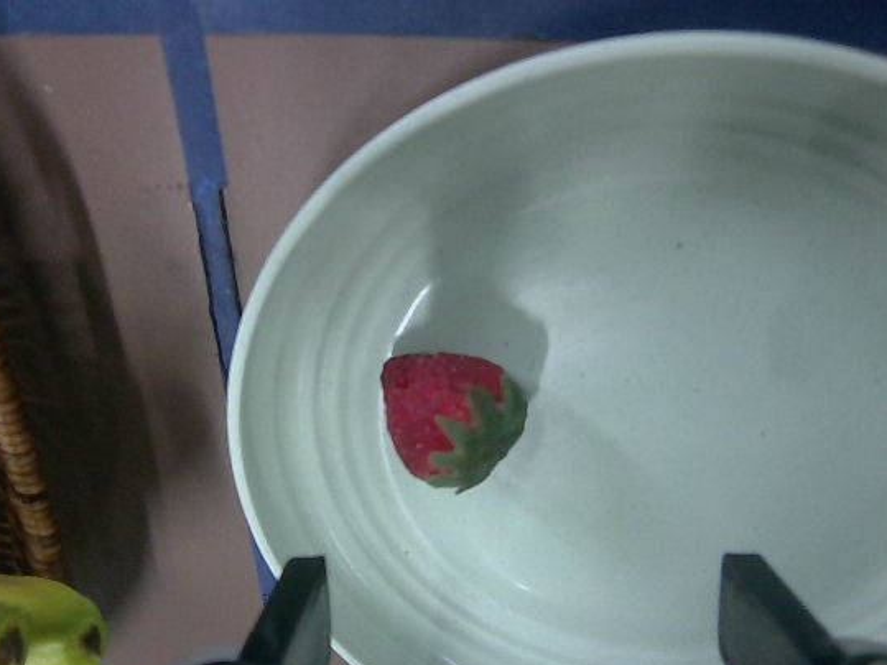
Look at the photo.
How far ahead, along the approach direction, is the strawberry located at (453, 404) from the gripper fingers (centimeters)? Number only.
1.0

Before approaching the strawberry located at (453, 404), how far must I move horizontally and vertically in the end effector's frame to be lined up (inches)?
left 0.6, up 1.4

